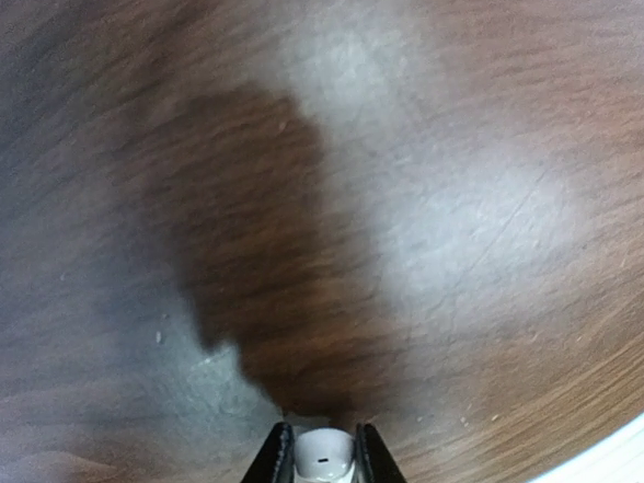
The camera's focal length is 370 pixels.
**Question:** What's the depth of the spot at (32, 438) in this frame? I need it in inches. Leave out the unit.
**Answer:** 3.9

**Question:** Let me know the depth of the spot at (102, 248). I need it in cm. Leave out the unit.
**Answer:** 7.9

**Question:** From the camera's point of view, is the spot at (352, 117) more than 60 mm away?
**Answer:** yes

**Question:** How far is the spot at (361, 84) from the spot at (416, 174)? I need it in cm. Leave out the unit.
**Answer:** 2.3

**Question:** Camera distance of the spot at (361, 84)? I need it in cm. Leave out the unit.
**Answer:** 7.2

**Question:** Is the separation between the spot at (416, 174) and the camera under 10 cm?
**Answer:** yes

